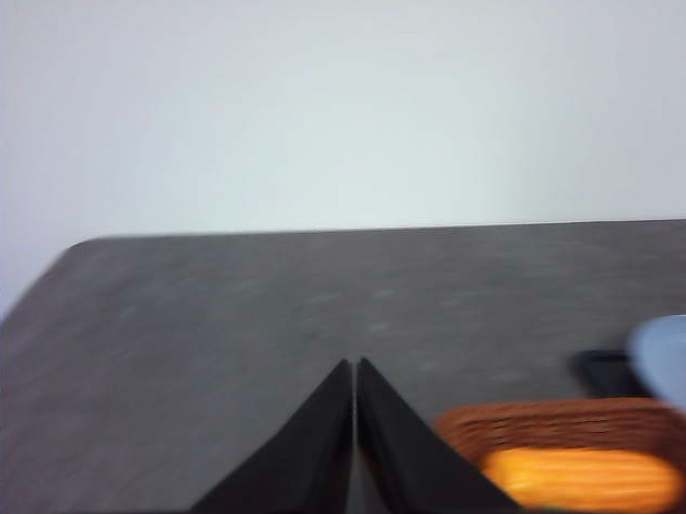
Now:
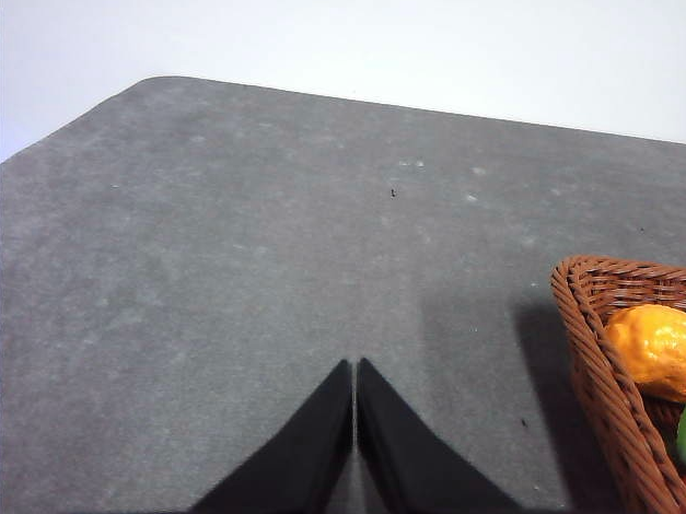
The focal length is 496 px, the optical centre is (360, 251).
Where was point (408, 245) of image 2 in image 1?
hidden
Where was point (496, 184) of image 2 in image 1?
[398, 306]
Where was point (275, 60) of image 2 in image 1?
[189, 212]
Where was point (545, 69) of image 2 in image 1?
[427, 185]
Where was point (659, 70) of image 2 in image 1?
[519, 172]
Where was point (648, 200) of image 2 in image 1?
[525, 296]
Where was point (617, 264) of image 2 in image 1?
[480, 408]
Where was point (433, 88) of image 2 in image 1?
[336, 213]
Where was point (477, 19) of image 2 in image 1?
[362, 155]
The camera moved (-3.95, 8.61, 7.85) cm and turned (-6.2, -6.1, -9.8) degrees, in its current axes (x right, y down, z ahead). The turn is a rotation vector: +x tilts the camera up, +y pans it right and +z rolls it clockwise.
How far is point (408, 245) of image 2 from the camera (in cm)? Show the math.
Match in image 1: hidden, so can't triangulate
Estimated depth ≈ 40.6 cm
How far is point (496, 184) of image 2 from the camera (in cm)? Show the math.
Match in image 1: (398, 306)
Lens distortion: small
Without the rotation = (398, 306) rotated by (6.2, 6.1, 9.8) degrees = (446, 263)
Shift in y = 263 - 184 = 79 px
Pixels from centre = 263 - 251 = 12 px
Depth = (focal length · move down - pixels from centre · move ahead) / shift = (496 · 8.61 - 12 · 7.85) / 79 = (4270.56 - 94.2) / 79 = 4176.36 / 79 = 52.9 cm
